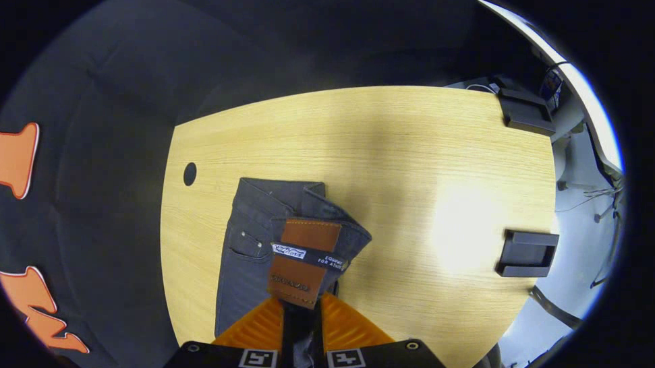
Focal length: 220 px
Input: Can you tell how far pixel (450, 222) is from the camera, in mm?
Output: Roughly 205 millimeters.
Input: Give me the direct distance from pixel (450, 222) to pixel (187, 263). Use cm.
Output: approx 48.8 centimeters
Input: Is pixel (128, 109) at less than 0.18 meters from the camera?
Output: Nope
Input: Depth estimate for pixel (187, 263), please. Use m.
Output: Maybe 0.368 meters.
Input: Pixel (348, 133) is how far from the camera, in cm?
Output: Depth: 26.9 centimeters.
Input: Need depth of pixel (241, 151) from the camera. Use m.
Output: It's about 0.338 meters away.
